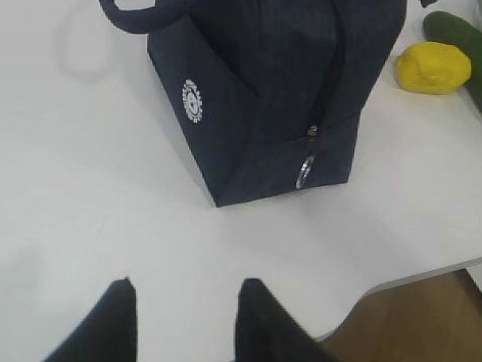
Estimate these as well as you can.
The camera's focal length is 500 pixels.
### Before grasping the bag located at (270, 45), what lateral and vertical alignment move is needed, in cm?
5.4 centimetres to the right and 4.0 centimetres up to line up with the bag located at (270, 45).

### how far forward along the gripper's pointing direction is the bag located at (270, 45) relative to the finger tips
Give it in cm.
22.5 centimetres from the fingertips.

